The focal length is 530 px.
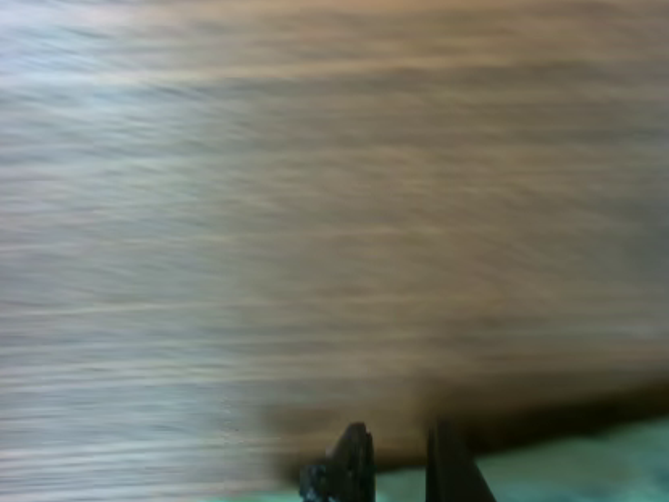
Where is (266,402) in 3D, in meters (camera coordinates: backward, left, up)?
(-0.125, 0.015, -0.036)

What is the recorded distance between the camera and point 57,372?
0.422ft

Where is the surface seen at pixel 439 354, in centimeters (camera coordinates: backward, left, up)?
(-11.7, -2.4, -2.4)

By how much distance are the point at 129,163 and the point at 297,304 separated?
4.5 centimetres

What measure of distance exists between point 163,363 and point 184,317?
1.3cm

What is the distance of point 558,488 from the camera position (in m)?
0.115

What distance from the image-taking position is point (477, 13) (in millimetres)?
100

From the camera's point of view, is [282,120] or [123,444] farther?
[123,444]

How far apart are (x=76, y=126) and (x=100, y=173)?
0.033ft

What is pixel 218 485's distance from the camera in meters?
0.131

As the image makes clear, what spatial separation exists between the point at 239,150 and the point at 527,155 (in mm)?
60

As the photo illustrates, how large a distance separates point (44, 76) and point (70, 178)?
20mm

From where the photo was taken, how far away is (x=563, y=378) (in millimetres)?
115

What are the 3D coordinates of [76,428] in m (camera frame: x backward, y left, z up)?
(-0.132, 0.061, -0.042)

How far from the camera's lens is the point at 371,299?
11.6cm

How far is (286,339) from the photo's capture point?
121 millimetres

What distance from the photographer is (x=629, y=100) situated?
0.100m

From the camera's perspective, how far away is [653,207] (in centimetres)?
10.4

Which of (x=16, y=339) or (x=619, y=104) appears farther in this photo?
(x=16, y=339)

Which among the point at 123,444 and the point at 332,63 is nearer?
the point at 332,63

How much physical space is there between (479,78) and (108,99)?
0.246 ft
